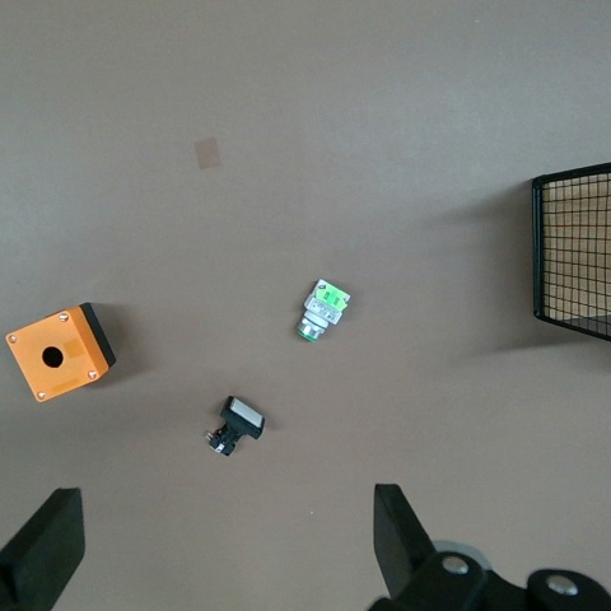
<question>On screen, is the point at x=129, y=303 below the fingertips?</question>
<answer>no</answer>
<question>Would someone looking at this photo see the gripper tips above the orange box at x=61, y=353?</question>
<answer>no</answer>
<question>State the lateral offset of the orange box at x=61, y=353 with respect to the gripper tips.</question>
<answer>left by 19.4 centimetres</answer>
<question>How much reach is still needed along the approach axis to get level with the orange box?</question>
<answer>33.6 centimetres</answer>
